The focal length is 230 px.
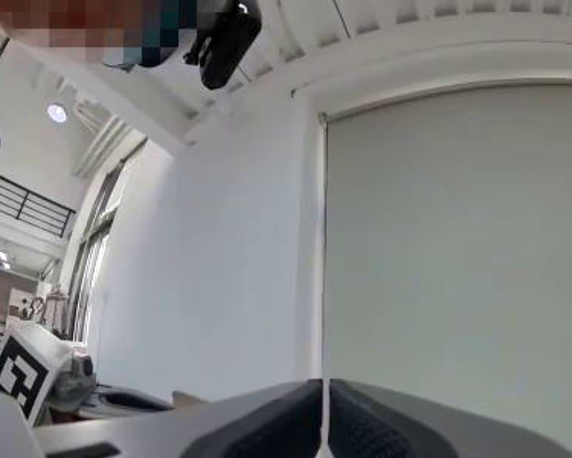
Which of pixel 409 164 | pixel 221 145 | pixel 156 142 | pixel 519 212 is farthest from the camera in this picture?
pixel 156 142

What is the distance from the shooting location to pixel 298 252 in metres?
0.908

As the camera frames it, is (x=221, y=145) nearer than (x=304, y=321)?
No

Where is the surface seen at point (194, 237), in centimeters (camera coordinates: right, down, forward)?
(-54.1, 4.0, 135.6)

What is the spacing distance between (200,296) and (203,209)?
1.791 feet

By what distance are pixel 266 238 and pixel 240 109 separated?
46.27 inches

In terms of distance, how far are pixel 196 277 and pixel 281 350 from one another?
0.664 metres

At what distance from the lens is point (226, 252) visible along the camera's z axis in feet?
3.742

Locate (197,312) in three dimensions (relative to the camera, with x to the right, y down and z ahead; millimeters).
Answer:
(-451, 400, 1090)

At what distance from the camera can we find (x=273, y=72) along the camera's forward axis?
5.138 ft

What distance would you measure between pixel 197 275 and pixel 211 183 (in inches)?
23.97

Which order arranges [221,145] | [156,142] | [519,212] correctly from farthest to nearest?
1. [156,142]
2. [221,145]
3. [519,212]

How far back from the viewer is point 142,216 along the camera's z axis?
1.970 m

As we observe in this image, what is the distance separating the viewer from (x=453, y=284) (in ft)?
2.359

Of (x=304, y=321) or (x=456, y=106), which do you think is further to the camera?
(x=456, y=106)

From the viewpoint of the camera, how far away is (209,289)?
110.2cm

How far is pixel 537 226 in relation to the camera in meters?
0.616

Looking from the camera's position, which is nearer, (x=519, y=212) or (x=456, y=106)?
(x=519, y=212)

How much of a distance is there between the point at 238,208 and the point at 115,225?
2.029 metres

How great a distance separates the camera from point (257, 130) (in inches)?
58.86

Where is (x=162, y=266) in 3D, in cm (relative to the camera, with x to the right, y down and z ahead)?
(-80.9, 22.1, 144.0)

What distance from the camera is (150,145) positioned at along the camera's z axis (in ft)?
9.217

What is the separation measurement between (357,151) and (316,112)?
0.443 meters
